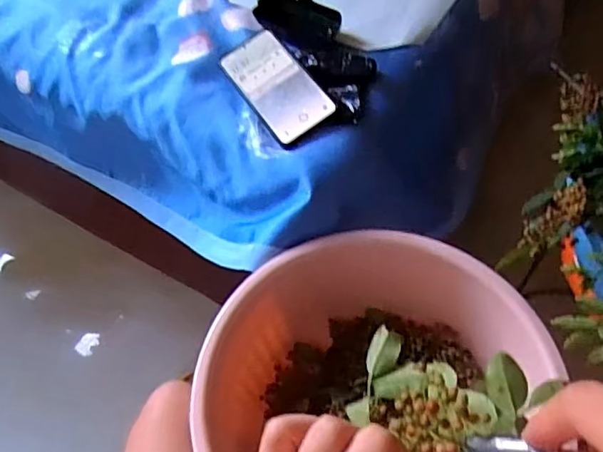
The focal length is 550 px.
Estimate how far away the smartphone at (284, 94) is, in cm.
62.9
